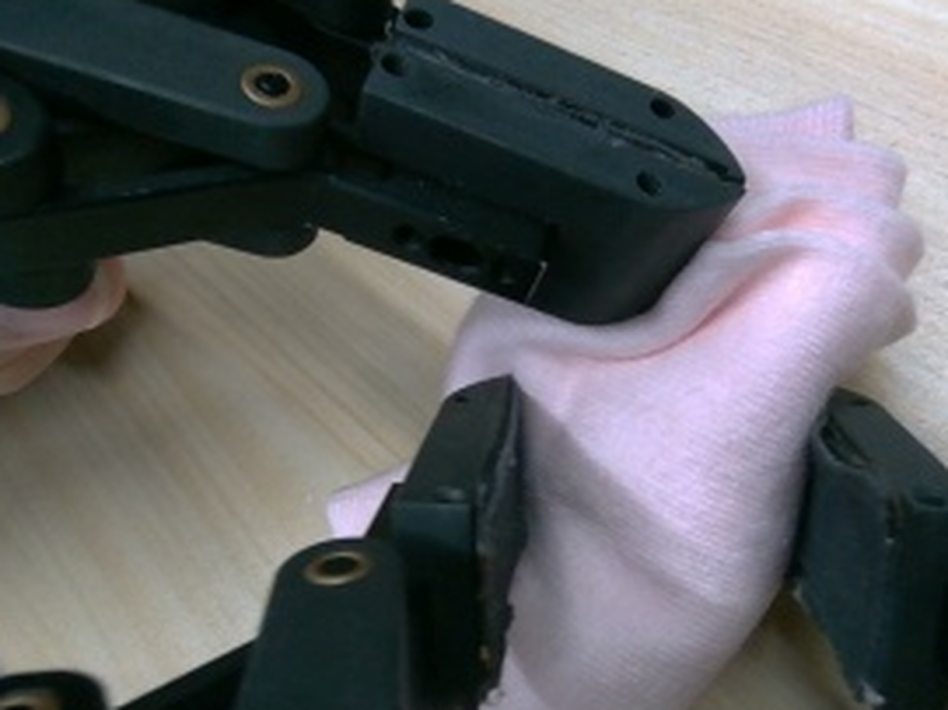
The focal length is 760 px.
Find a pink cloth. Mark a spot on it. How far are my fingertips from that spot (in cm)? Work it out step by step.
Where the fingertips would meet: at (650, 442), depth ≈ 11.2 cm
Pink cloth: at (676, 396), depth ≈ 8.6 cm
Ahead = object depth - fingertip depth = 8.6 - 11.2 = -2.6 cm
Right of the fingertips ≈ 0.1 cm
Down from the fingertips ≈ -0.7 cm
Distance = √(ahead² + right² + down²) = √((-2.6)² + 0.1² + (-0.7)²) = 2.7 cm
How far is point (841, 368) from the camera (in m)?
0.08
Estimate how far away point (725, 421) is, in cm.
7.8
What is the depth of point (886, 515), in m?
0.07
